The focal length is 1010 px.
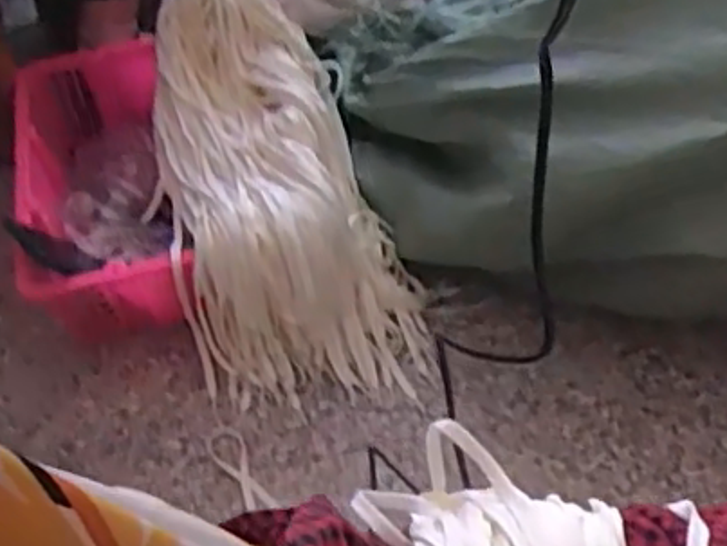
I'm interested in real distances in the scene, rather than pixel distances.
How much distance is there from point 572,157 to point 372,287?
0.26 meters

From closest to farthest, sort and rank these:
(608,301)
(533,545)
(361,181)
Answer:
1. (533,545)
2. (608,301)
3. (361,181)

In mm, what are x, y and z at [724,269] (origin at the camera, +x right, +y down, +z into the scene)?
(290, -3, 815)

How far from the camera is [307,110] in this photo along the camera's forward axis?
40.50 inches

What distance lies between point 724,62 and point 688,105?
0.126 feet

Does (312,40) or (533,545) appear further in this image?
(312,40)

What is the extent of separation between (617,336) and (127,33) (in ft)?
2.09

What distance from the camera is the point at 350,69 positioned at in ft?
3.61

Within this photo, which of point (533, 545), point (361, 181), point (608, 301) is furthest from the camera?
point (361, 181)

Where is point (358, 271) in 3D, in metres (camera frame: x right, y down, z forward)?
(-0.005, -0.002, 0.959)

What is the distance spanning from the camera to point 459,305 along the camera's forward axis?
100.2 centimetres

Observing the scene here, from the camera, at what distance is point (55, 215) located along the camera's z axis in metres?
1.03

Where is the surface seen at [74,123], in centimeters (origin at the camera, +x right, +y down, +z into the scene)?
(-32.8, -17.0, 115.8)

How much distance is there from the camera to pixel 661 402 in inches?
36.37

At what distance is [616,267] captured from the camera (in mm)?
854

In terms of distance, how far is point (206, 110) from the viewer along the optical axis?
1087 mm

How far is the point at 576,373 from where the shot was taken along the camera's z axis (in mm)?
959

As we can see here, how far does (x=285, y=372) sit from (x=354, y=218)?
0.538ft

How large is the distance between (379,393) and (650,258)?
0.28m

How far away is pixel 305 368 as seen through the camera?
0.97 metres

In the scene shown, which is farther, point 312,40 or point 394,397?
point 312,40

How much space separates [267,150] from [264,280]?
0.16 metres

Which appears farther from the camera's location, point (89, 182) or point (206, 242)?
point (89, 182)
